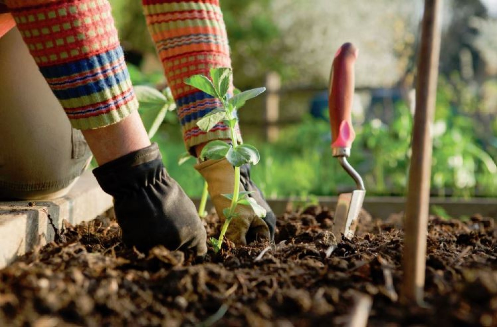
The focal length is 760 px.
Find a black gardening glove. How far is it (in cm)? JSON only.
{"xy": [151, 203], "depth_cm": 86.9}
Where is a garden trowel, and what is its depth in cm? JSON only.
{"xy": [345, 137], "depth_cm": 102.1}
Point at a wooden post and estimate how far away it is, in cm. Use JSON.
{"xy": [272, 106], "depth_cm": 442.9}
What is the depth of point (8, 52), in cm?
102.0
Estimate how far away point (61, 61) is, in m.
0.838
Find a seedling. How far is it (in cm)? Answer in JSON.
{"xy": [222, 146], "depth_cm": 90.5}
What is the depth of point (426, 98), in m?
0.709
